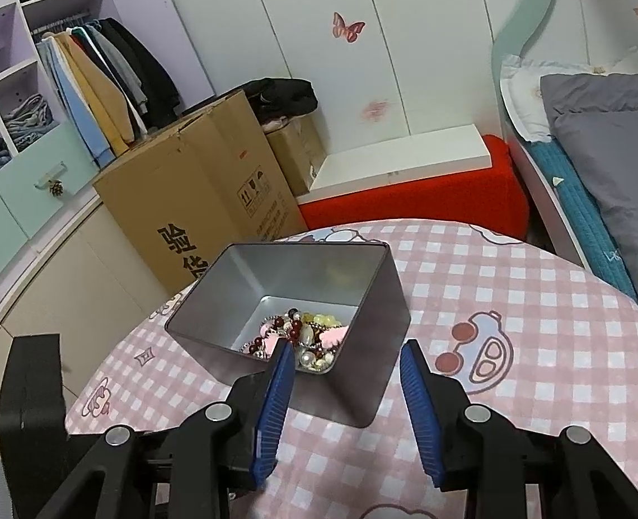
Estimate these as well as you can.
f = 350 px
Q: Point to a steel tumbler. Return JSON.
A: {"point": null}
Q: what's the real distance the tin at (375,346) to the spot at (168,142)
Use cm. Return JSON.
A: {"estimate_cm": 71.4}
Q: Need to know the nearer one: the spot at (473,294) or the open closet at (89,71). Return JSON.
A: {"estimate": "spot at (473,294)"}
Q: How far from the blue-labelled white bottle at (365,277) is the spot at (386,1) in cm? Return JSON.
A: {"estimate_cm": null}
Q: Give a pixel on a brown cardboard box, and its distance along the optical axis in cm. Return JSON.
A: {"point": [200, 211], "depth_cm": 83.7}
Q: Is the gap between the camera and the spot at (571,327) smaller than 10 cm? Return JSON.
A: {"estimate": false}
